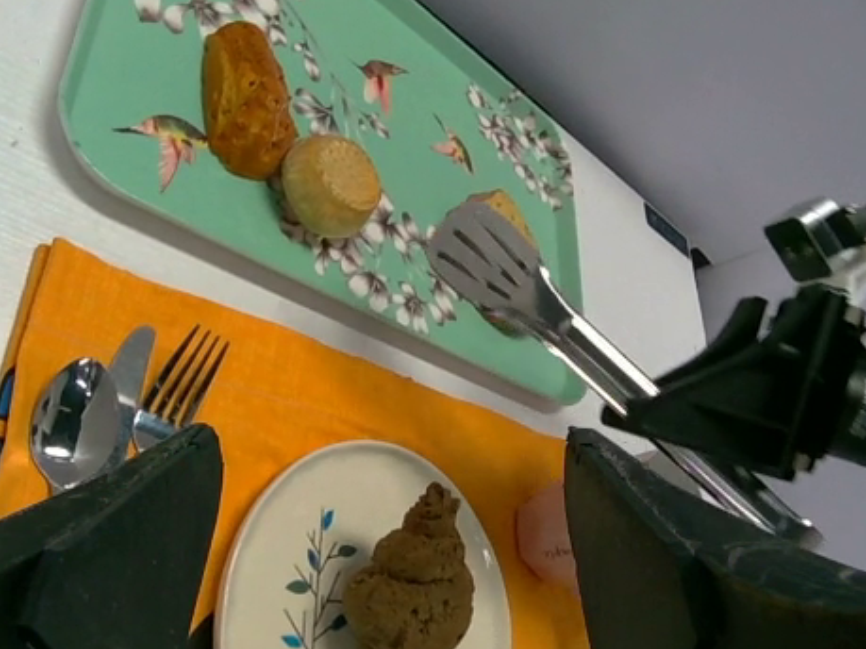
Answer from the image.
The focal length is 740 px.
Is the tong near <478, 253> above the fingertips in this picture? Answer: Yes
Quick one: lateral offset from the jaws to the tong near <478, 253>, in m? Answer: 0.036 right
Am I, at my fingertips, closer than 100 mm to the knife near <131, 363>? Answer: No
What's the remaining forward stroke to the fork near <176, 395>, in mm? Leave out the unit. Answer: 131
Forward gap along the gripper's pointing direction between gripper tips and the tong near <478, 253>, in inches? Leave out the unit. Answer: 8.1
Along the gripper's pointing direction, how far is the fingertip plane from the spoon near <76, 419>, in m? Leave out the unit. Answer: 0.096
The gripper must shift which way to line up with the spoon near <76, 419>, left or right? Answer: left
